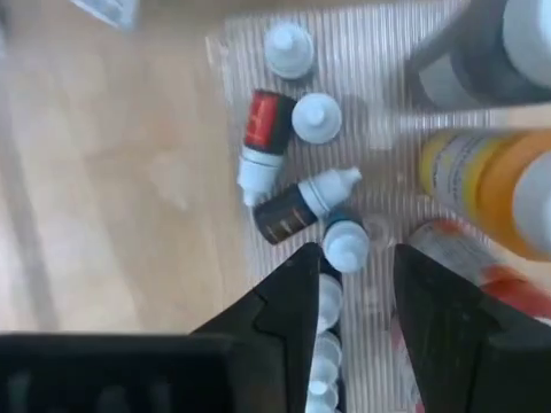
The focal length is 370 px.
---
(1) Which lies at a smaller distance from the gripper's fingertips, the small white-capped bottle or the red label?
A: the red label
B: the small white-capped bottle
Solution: B
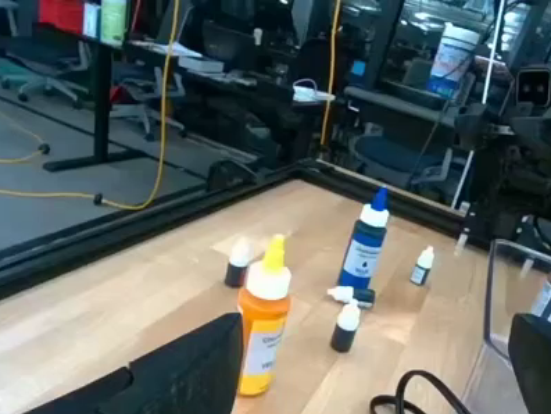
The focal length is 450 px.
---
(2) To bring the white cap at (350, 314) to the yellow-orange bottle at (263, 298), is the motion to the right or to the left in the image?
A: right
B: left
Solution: B
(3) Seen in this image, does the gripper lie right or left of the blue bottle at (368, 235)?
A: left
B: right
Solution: A
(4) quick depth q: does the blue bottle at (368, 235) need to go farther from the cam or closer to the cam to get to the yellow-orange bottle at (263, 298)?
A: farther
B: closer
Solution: B
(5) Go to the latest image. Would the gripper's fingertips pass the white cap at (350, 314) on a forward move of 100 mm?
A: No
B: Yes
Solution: A
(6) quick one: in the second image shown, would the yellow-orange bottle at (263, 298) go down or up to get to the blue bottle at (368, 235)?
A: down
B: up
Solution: B
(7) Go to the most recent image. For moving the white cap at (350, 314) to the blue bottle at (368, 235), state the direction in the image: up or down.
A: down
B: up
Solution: B
